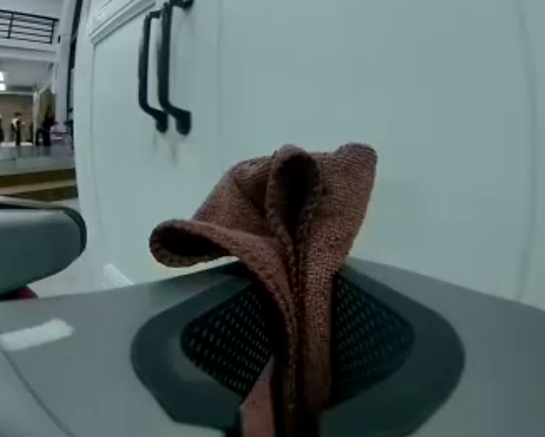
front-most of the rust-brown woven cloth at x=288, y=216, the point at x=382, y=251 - the rust-brown woven cloth at x=288, y=216
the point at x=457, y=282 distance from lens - 11.3 centimeters
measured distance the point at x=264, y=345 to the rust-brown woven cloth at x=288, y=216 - 5.3 centimeters
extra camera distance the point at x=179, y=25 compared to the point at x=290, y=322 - 7.0 centimeters
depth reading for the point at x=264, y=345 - 10.5 centimeters
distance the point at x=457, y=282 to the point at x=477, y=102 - 8.9 centimeters
